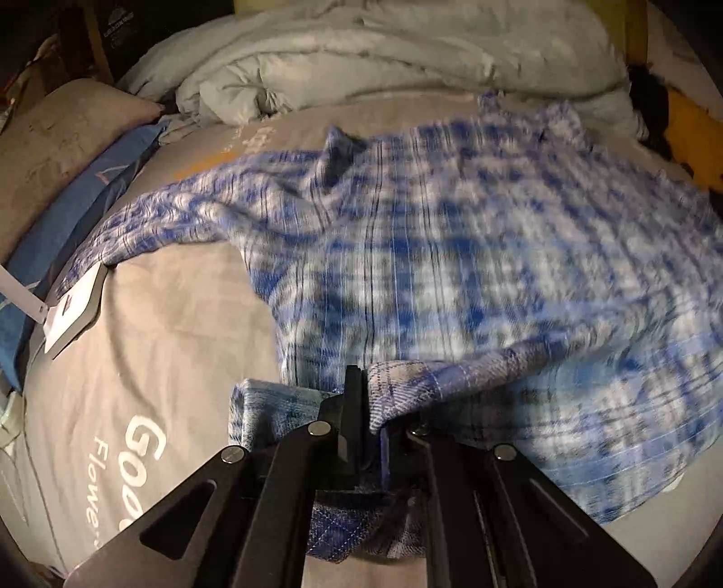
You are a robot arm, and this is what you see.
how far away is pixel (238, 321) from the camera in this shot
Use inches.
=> 6.6 inches
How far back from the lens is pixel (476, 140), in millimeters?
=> 284 millimeters
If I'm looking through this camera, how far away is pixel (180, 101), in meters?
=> 0.430 meters
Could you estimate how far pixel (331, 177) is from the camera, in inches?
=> 10.0 inches
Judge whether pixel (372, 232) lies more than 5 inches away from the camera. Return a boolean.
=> true
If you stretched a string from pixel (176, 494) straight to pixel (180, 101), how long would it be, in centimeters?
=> 76.1 centimeters
